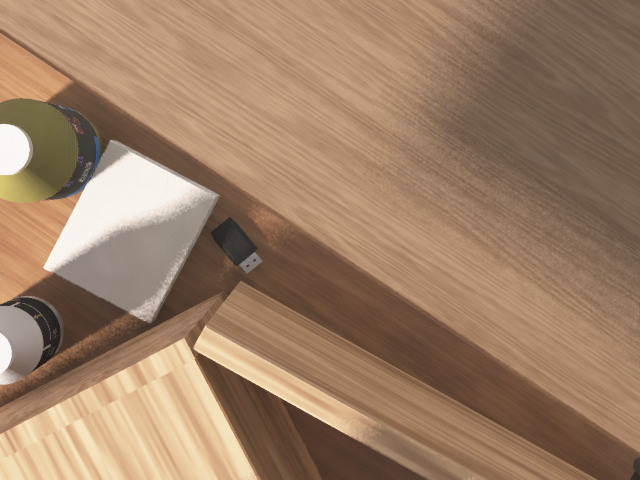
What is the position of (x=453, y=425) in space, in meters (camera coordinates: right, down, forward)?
(0.081, 0.112, 1.092)

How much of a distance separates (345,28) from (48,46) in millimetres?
340

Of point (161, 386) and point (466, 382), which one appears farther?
point (466, 382)

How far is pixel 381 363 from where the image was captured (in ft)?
4.051

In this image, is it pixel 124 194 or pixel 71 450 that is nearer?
pixel 71 450

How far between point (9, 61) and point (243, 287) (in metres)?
0.231

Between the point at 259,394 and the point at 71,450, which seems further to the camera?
the point at 259,394

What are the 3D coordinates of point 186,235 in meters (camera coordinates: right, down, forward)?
(-0.091, -0.003, 1.231)

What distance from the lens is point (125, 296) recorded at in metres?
1.233

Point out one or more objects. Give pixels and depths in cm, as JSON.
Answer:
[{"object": "plug", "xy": [236, 245], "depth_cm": 125.8}]

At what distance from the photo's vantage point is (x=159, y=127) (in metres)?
2.065

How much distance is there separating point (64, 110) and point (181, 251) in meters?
0.129

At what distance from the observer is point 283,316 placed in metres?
1.180

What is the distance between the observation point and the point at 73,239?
123.1 cm

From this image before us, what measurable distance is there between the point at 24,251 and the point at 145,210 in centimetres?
10.0

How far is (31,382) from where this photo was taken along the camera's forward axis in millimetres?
1272

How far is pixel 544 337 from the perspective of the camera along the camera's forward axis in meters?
2.073

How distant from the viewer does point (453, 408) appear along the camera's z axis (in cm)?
120.1
